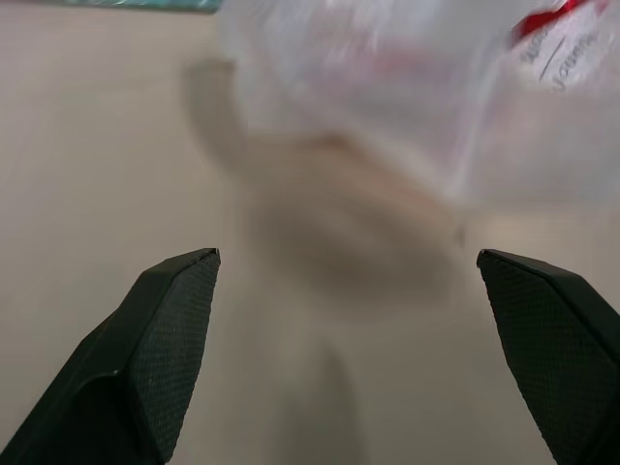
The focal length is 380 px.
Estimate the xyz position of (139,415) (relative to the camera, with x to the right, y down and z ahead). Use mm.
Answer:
(-27, 28, 59)

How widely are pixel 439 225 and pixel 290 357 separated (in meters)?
0.099

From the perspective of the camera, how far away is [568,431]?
0.066 m

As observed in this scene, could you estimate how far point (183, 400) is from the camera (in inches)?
2.91

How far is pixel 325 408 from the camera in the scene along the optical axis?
4.52 inches

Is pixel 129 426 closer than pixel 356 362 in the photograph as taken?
Yes

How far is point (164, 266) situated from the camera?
78 mm

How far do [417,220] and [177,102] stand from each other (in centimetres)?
13.6

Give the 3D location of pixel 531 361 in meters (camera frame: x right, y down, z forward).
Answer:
(0.045, 0.026, 0.077)

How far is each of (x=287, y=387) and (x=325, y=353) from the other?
18mm

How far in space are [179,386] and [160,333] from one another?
14 millimetres

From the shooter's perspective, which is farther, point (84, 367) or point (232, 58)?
point (232, 58)

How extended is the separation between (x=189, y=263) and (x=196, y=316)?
0.012 metres

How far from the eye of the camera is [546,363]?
7.2cm

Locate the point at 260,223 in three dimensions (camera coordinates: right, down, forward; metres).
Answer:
(-0.022, -0.005, 0.164)

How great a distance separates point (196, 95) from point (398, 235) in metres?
0.129

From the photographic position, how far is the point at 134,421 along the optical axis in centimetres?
5.9

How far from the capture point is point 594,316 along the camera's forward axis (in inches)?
2.49

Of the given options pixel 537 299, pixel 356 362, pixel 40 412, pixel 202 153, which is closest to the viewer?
pixel 40 412

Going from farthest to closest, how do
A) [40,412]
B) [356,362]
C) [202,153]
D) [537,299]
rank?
[202,153] → [356,362] → [537,299] → [40,412]

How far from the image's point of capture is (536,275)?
0.249 feet

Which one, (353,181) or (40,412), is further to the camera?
(353,181)

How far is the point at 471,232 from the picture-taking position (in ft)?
0.590
